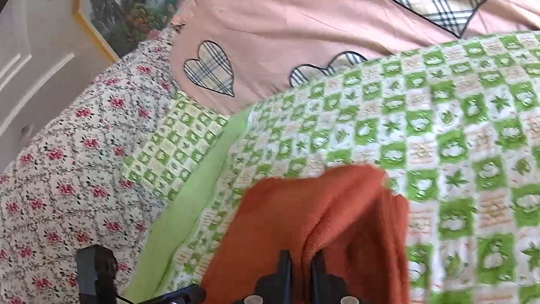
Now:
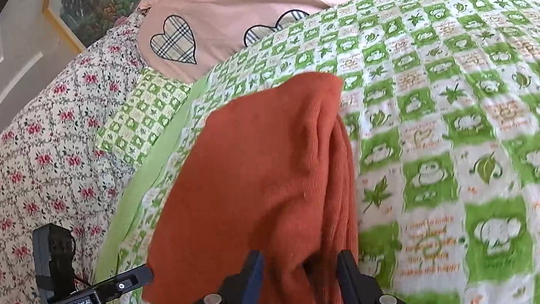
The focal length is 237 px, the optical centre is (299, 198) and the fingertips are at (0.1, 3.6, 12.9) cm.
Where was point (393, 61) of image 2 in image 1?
[473, 166]
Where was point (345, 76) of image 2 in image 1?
[416, 176]
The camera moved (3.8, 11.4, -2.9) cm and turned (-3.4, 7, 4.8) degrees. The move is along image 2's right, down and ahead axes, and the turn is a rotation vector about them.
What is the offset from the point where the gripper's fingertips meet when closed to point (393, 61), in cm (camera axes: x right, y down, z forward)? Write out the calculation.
Match in image 1: (473, 166)
Lens distortion: too large to triangulate
Depth ≈ 24.4 cm
Right of the camera ≈ 11.8 cm
Down from the camera ≈ -17.3 cm
Offset = (right, down, depth) − fingertips = (11.8, -17.3, 24.4) − (0.1, 3.6, 12.9) = (11.7, -20.9, 11.5) cm
Between the fingers? no
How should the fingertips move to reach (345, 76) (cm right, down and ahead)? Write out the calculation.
Match in image 1: (416, 176)
Lens distortion: too large to triangulate
Depth ≈ 28.2 cm
Right of the camera ≈ 6.2 cm
Down from the camera ≈ -16.3 cm
Offset = (right, down, depth) − fingertips = (6.2, -16.3, 28.2) − (0.1, 3.6, 12.9) = (6.1, -19.9, 15.3) cm
Between the fingers? no
